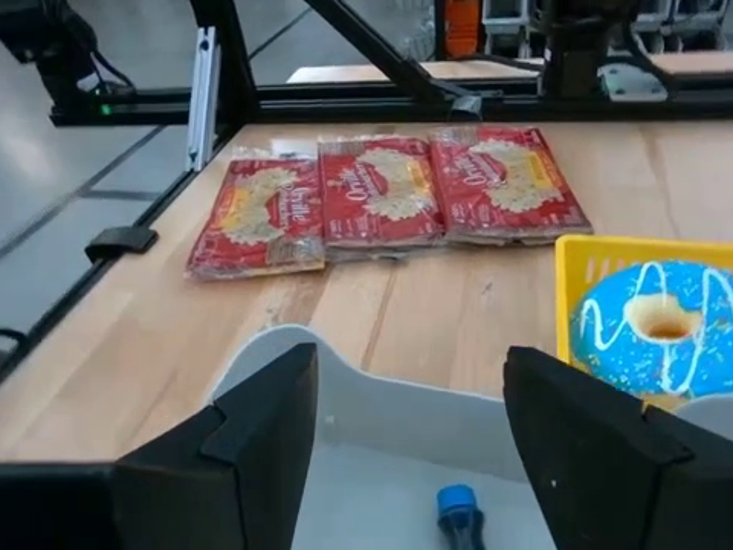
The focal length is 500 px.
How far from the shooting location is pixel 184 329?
328 millimetres

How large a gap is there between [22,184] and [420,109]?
8.394ft

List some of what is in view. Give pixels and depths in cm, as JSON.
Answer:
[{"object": "blue-iced doughnut", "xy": [665, 323], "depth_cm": 21.9}]

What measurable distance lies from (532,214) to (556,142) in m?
0.14

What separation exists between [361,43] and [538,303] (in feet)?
1.07

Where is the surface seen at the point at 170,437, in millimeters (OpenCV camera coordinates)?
(-26, 21, 64)

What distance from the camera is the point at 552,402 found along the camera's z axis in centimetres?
8.3

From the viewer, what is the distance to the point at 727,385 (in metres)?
0.19

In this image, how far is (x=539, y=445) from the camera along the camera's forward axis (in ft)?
0.29

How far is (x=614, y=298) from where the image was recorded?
0.23m

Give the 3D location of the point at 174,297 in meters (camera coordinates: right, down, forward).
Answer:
(-0.138, 0.016, 0.353)

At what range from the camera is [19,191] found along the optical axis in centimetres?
231.5

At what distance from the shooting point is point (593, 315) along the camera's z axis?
0.23 m

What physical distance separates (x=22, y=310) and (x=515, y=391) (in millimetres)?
1943

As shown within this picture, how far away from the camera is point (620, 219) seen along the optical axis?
36.2cm

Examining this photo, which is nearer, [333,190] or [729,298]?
[729,298]

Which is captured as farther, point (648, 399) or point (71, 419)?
point (71, 419)

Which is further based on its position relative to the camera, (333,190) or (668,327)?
(333,190)
